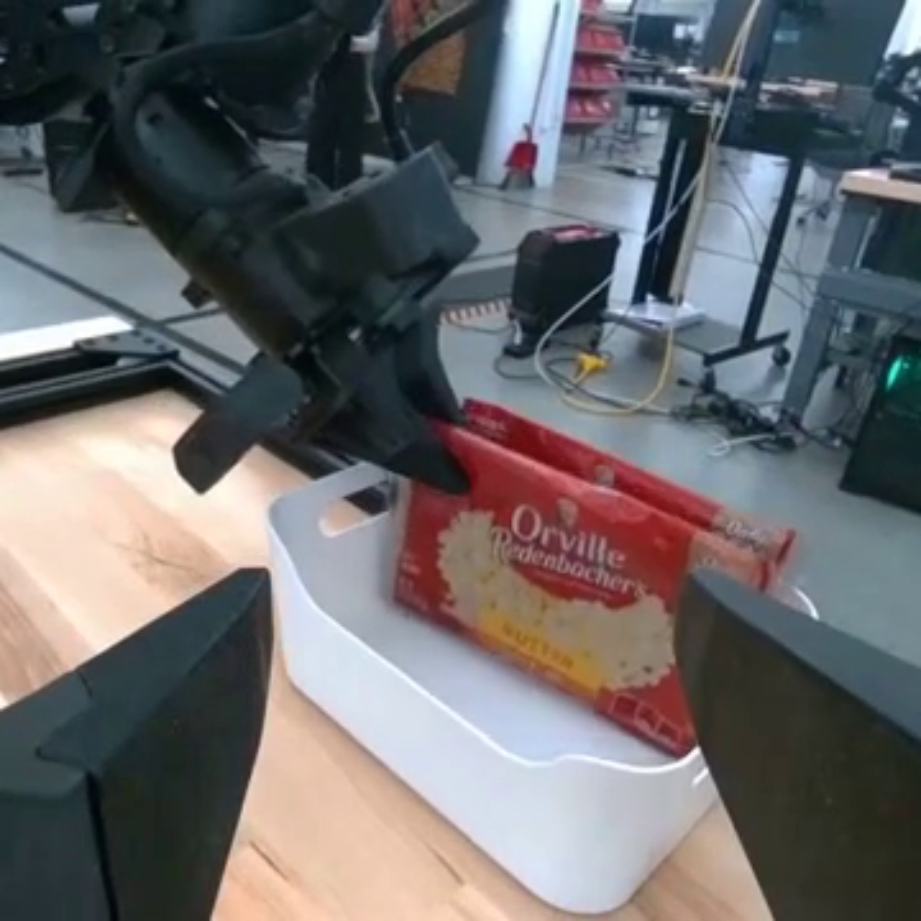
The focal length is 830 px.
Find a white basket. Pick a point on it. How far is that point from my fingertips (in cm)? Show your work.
Where the fingertips would meet: at (481, 604), depth ≈ 10.9 cm
White basket: at (561, 794), depth ≈ 26.1 cm
Forward = object depth - fingertip depth = 26.1 - 10.9 = 15.2 cm
Right of the fingertips ≈ 4.0 cm
Down from the fingertips ≈ 8.6 cm
Total distance = √(forward² + right² + down²) = √(15.2² + 4.0² + 8.6²) = 17.9 cm
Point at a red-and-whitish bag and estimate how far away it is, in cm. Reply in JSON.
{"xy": [546, 564], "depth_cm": 35.9}
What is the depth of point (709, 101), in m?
2.796
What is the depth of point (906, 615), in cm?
179.9
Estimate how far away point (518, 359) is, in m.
3.135
